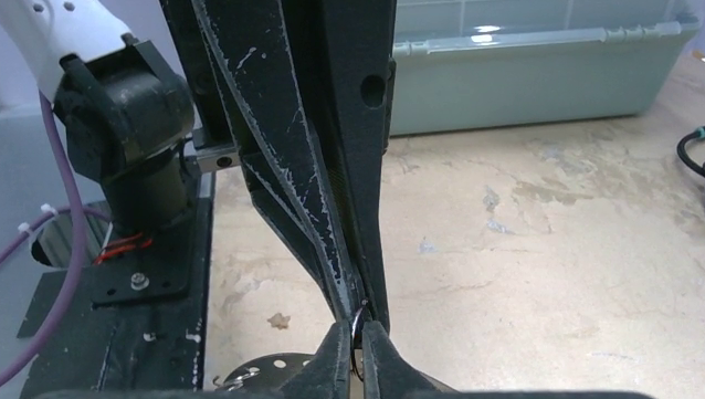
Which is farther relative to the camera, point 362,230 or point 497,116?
point 497,116

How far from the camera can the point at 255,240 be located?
1.376ft

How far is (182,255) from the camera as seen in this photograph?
38.9 cm

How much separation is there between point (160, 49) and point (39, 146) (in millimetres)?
193

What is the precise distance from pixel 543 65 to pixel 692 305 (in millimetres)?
274

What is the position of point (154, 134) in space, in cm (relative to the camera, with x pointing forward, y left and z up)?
(34.8, 14.1, 4.6)

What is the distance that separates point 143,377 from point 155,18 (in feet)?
1.556

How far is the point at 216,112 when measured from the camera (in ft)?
0.591

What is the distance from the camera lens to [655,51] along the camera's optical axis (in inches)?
19.83

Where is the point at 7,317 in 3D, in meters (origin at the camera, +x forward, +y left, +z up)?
(0.348, 0.252, -0.086)

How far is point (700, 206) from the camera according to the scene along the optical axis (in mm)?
434

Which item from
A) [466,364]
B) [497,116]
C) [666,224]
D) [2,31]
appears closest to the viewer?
[466,364]

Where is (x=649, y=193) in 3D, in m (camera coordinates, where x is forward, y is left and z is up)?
(0.451, -0.284, 0.005)

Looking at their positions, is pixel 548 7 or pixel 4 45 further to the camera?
pixel 4 45

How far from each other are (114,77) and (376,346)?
1.007ft

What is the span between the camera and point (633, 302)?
34.5 centimetres

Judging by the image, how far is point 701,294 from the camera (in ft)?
1.145

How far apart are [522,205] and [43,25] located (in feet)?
1.303

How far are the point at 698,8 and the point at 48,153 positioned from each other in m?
0.710

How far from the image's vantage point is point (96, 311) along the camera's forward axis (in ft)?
1.148

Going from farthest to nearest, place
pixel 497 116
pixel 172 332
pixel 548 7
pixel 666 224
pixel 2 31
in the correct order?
pixel 2 31 → pixel 497 116 → pixel 548 7 → pixel 666 224 → pixel 172 332

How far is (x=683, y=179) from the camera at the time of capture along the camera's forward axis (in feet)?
1.533

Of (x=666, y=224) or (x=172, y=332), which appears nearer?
(x=172, y=332)
